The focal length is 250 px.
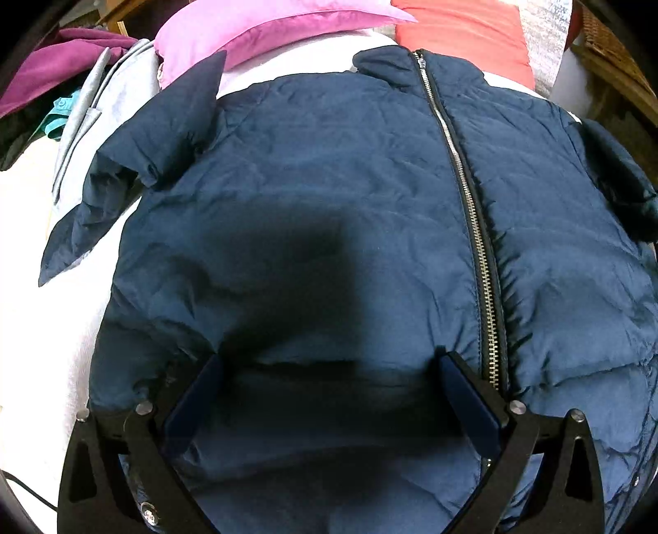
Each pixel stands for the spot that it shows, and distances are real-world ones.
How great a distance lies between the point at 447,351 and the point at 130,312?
7.22 inches

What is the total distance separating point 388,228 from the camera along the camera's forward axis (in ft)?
0.438

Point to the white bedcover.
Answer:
[49, 349]

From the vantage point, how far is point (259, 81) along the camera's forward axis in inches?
11.66

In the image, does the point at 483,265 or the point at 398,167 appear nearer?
the point at 483,265

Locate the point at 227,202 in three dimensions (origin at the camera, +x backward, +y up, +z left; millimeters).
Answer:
(-153, 53, 66)

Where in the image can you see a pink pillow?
(267, 29)

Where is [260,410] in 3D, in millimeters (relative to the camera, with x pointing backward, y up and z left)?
(-101, -58, 30)

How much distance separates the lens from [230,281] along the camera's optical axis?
0.427ft

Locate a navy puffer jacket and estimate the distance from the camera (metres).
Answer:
(329, 185), 0.153 metres

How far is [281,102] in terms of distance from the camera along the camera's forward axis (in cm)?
21.4

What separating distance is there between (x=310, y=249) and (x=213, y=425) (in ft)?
0.336

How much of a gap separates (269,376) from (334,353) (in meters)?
0.032

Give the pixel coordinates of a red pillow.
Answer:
(460, 37)

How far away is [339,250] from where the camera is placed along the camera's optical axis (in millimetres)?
130

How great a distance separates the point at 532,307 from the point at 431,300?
6.1 centimetres

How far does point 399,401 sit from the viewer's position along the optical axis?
0.102m

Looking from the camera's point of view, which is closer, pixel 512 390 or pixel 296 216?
pixel 512 390

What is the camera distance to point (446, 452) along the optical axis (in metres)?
0.086

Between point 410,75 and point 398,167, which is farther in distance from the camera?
point 410,75

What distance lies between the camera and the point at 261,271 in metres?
0.130
